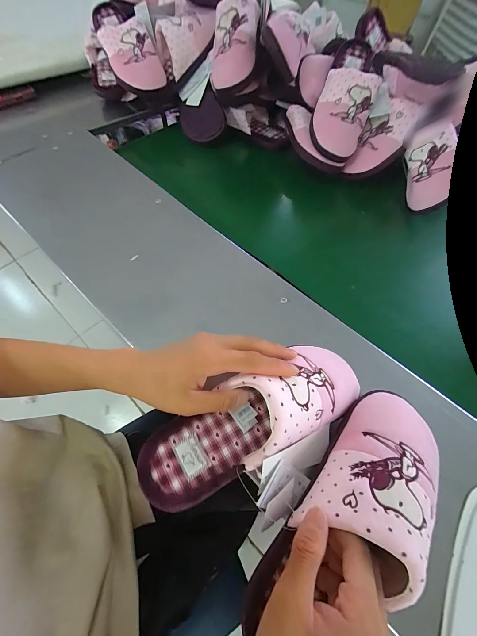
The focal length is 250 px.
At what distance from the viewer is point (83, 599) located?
0.27m

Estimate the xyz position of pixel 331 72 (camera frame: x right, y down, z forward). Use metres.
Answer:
(0.184, -0.487, 0.500)

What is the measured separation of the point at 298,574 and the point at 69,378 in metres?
0.26

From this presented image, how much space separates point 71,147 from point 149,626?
811 mm

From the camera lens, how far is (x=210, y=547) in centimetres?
35.7

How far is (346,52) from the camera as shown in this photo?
510mm

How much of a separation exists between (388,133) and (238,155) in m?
0.36

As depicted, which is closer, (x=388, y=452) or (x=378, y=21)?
(x=388, y=452)

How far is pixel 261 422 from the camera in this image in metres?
0.28

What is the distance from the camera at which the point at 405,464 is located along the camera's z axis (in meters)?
0.22

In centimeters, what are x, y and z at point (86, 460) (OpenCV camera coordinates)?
(-21.6, 20.1, 35.7)

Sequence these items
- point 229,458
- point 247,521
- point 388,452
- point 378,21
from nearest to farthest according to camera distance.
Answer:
point 388,452 → point 229,458 → point 247,521 → point 378,21

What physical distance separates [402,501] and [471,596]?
0.15 m

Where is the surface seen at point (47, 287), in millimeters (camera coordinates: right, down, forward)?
(-903, -143, 1192)

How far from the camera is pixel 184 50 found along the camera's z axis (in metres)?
0.59

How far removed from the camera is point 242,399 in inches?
10.21

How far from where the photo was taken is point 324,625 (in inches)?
6.21

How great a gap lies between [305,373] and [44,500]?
13.37 inches

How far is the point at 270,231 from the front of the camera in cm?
88.1

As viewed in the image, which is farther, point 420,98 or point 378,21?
point 378,21

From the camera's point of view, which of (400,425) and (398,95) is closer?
(400,425)

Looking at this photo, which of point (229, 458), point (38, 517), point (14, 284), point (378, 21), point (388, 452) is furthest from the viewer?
point (14, 284)

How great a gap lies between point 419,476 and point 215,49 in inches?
30.33
